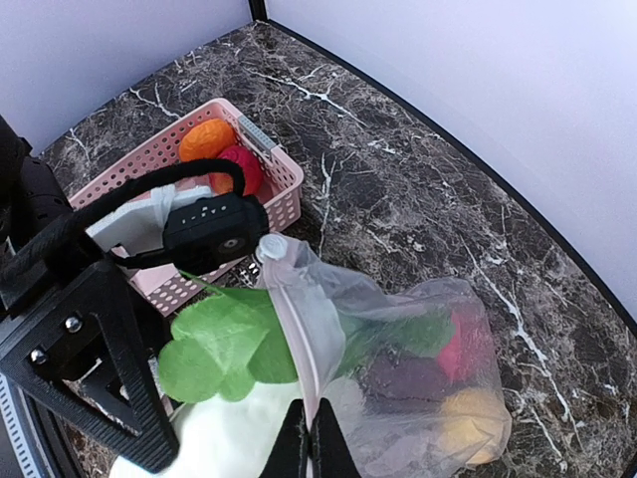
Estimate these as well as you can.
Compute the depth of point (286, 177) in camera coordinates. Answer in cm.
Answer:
Point (286, 177) sits about 40.6 centimeters away.
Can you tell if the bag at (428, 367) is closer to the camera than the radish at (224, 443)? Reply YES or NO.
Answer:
NO
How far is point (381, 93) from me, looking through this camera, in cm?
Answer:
Looks like 54.5 centimeters.
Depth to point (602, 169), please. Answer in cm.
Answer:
About 30.5 centimeters.
